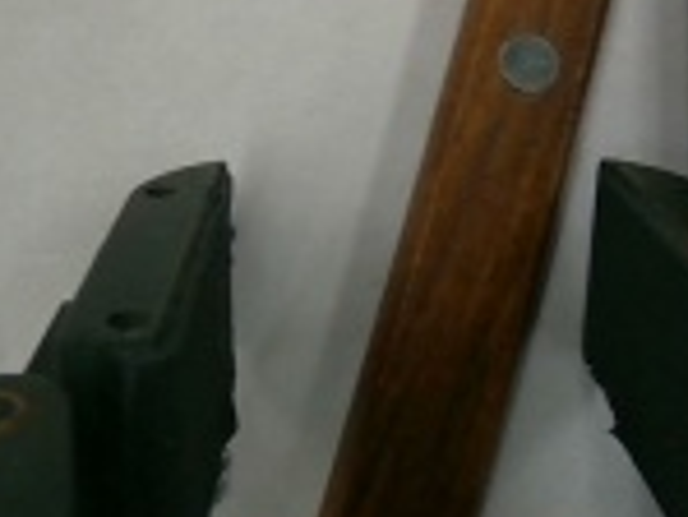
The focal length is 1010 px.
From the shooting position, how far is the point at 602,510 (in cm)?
11.3

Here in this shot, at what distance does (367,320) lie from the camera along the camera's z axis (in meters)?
0.113

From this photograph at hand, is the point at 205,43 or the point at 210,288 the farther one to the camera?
the point at 205,43

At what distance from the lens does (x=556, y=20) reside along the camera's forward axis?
10.6cm

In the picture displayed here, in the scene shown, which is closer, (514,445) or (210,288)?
(210,288)

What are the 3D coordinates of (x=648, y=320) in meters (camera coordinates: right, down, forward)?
(0.025, 0.005, 0.085)

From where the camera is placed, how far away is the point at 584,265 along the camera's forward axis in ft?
0.367

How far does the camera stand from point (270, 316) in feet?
0.369

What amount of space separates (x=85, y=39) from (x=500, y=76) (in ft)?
0.153

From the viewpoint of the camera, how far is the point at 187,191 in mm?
90

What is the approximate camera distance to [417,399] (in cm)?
10.7

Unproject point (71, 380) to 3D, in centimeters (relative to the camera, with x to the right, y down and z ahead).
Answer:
(-1.8, 0.8, 6.8)

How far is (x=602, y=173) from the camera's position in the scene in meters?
0.102

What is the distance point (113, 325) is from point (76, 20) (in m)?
0.053

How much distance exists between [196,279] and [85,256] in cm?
3.9

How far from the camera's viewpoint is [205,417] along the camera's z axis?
82 mm

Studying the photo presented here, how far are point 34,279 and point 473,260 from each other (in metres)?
0.049

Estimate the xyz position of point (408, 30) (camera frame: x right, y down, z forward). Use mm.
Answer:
(7, -26, 111)

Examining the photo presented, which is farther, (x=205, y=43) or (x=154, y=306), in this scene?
(x=205, y=43)
